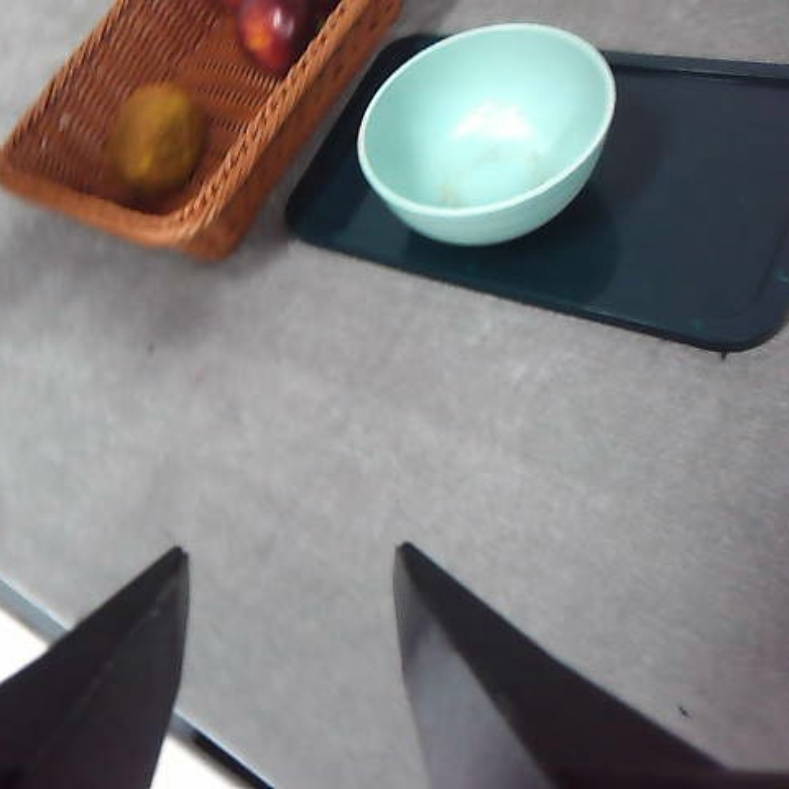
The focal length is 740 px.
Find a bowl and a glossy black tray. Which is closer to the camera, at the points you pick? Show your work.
Bowl: pixel (480, 138), depth: about 41.6 cm
Glossy black tray: pixel (678, 245), depth: about 35.3 cm
Depths: 35.3 < 41.6
Closer: glossy black tray
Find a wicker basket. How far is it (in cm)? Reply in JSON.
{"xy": [50, 163], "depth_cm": 51.3}
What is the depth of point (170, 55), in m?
0.551
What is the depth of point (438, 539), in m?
0.333
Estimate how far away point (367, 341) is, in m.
0.394
